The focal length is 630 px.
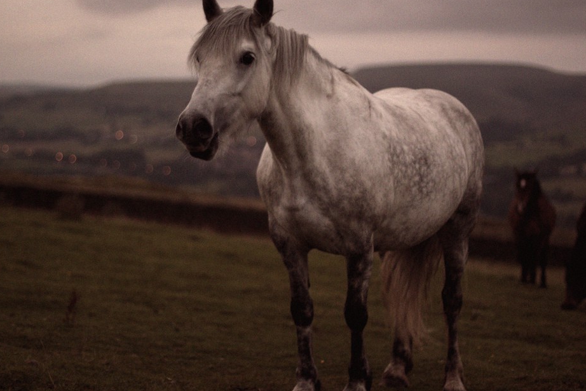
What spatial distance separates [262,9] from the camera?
4627mm

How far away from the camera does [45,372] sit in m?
5.65

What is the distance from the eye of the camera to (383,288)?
7234 mm

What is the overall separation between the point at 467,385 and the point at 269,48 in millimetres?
4396

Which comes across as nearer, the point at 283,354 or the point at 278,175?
the point at 278,175

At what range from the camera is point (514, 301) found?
45.1 feet

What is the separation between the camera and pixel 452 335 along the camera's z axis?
22.9 ft

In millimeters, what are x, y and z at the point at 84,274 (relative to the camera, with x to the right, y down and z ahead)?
(-4059, 1549, 12324)

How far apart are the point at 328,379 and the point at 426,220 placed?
2.15 meters

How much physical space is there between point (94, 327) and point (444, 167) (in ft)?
17.0

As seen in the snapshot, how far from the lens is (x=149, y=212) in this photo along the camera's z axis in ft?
95.9

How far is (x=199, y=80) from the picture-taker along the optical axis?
452cm

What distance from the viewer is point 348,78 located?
5.77 metres

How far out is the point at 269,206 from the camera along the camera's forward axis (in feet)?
17.9

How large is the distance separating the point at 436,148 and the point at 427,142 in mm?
151

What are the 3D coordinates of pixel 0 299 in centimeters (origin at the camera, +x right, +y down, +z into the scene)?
(-429, 152, 927)

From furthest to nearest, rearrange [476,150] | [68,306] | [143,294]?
1. [143,294]
2. [68,306]
3. [476,150]

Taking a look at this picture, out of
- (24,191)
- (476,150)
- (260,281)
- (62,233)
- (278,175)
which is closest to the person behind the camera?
(278,175)

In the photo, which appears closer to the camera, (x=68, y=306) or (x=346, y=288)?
(x=68, y=306)

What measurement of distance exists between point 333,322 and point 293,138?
19.2ft

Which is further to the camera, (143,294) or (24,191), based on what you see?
(24,191)

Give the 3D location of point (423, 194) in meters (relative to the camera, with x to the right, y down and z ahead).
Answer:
(1.21, -0.01, 5.89)

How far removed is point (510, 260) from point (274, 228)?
20.2 meters
